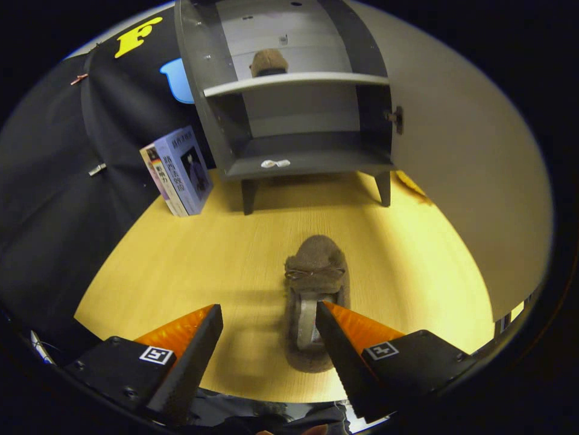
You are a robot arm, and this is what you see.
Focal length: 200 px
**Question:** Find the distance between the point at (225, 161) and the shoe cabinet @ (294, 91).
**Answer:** 32.1 centimetres.

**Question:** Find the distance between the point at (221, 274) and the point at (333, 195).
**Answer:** 31.0 centimetres.

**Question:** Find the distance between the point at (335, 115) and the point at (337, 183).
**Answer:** 23.6 centimetres.

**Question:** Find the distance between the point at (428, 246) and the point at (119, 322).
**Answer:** 63.6 centimetres.

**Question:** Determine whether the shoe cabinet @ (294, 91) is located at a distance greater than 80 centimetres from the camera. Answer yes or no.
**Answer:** No.

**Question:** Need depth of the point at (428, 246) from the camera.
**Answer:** 30.7 centimetres.

